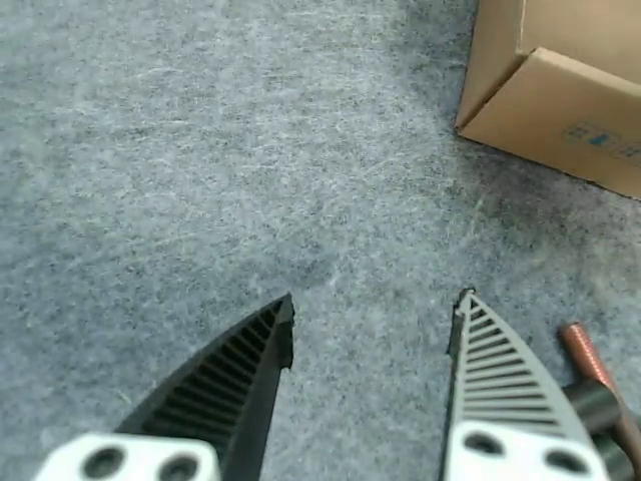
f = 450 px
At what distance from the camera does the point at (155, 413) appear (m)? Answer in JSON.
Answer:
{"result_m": 0.085}
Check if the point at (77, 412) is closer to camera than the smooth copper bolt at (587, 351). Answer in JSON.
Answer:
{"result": true}
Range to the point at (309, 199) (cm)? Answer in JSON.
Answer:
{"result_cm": 17.8}
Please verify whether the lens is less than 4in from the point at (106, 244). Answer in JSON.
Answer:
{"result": false}
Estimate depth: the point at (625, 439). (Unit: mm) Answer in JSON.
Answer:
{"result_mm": 162}
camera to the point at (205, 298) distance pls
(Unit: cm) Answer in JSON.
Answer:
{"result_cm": 16.0}
